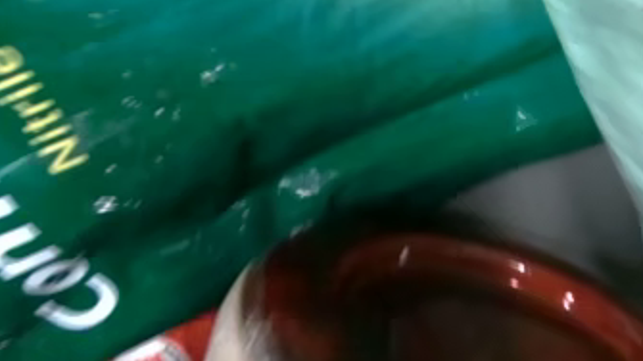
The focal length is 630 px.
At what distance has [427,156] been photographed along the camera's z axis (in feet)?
0.300

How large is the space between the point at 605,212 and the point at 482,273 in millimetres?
30

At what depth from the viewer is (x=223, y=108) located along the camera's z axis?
81mm

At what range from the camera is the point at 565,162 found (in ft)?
0.320

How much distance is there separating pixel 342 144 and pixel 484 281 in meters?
0.028

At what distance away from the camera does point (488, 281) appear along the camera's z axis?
86mm

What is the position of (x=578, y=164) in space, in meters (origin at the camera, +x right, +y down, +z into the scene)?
(0.042, -0.003, 0.098)

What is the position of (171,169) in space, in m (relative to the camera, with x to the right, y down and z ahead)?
(-0.019, -0.001, 0.085)

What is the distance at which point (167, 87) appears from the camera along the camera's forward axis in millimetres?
79

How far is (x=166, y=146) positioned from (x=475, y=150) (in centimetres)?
4.3

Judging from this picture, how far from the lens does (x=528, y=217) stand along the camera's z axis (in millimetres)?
102

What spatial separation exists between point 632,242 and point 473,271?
0.035 metres

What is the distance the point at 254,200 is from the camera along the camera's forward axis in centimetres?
9.3

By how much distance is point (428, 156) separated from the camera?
0.300 ft

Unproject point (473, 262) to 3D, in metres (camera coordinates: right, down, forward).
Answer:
(0.022, 0.012, 0.087)

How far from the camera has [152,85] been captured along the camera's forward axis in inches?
3.10
